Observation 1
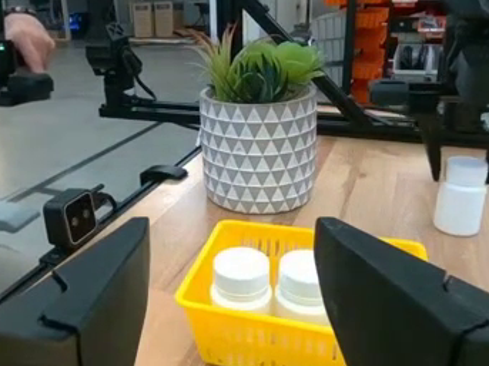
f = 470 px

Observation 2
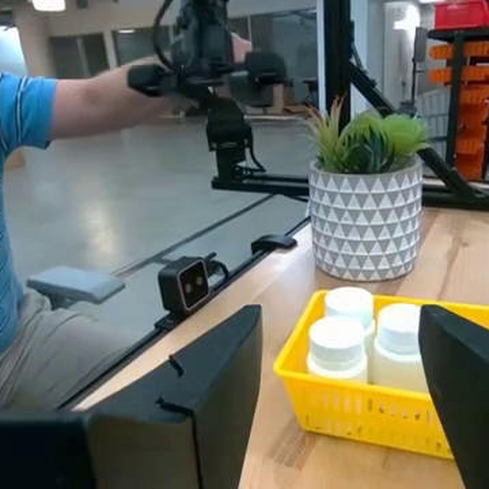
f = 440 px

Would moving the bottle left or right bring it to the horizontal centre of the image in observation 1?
Left.
